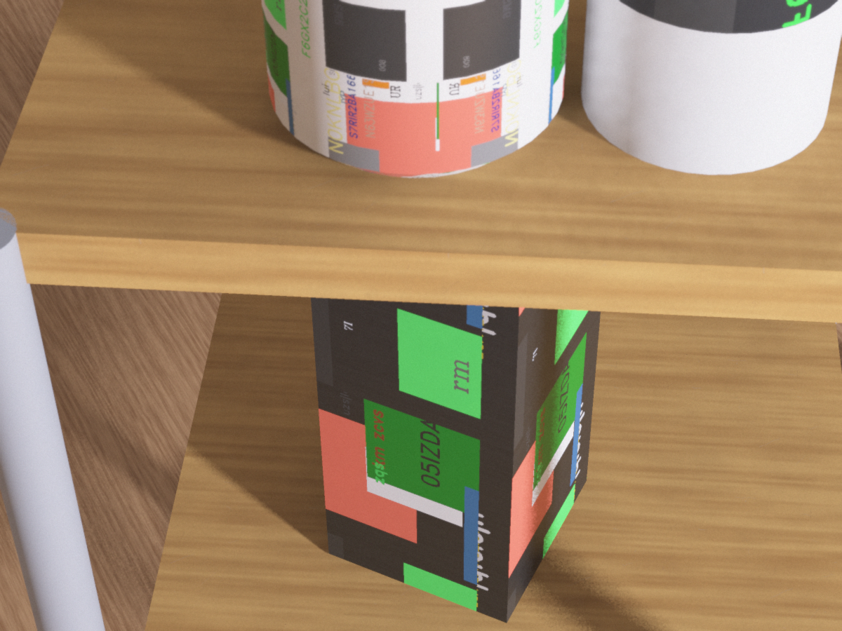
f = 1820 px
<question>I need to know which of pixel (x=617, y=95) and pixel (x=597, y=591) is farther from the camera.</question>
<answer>pixel (x=597, y=591)</answer>
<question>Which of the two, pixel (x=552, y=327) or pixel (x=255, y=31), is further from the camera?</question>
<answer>pixel (x=552, y=327)</answer>
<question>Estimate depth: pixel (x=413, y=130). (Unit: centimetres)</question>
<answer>41 centimetres</answer>
